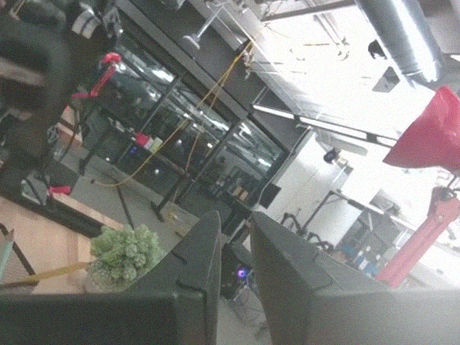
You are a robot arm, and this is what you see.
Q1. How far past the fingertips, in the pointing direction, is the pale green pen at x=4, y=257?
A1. 17.9 cm

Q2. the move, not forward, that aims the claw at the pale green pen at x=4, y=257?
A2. Left 23.2 cm, down 14.5 cm

